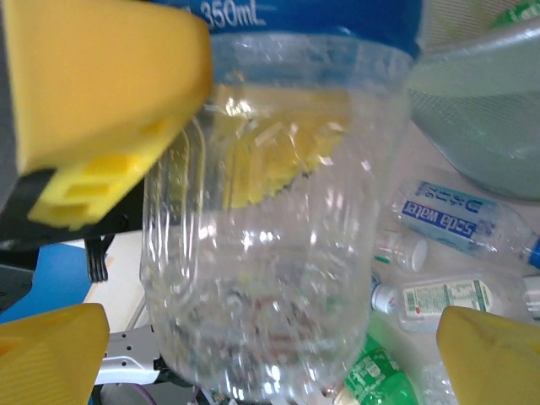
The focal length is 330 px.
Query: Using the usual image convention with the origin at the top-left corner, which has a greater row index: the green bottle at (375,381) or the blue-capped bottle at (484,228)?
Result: the green bottle
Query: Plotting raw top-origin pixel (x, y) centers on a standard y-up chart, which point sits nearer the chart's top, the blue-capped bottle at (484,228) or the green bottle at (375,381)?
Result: the green bottle
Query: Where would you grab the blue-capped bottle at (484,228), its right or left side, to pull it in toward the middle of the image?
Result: left
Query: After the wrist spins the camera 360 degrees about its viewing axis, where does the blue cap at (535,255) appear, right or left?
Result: right
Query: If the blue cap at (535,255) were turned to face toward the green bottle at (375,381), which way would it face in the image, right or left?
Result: left
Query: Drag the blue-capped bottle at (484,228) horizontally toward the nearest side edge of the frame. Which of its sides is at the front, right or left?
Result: right
